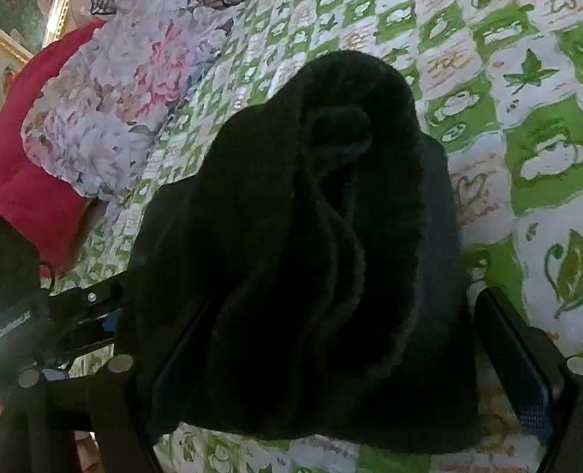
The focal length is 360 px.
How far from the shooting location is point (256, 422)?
99mm

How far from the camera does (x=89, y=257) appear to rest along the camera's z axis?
1.949 ft

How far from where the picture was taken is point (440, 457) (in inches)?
4.03

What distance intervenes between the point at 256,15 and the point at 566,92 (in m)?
0.46

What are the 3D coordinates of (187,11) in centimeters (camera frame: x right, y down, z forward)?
(-19.6, -37.7, 51.8)

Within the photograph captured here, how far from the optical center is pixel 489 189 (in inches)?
5.02

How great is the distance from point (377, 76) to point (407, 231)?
1.84 inches

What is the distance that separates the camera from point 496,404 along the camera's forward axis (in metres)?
0.09

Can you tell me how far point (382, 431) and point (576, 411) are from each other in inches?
2.50

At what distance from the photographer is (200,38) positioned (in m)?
0.52

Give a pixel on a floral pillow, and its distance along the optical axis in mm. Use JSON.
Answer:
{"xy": [130, 88], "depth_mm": 538}

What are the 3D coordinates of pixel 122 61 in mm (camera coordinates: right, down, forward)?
(-312, -292, 533)

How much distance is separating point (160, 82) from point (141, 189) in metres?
0.18

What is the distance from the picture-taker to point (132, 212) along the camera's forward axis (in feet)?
1.75

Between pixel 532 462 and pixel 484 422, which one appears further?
pixel 484 422

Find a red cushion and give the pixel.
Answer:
(21, 161)

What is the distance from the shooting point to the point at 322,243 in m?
0.09

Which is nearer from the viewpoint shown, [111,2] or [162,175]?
[162,175]

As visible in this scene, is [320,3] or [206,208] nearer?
[206,208]
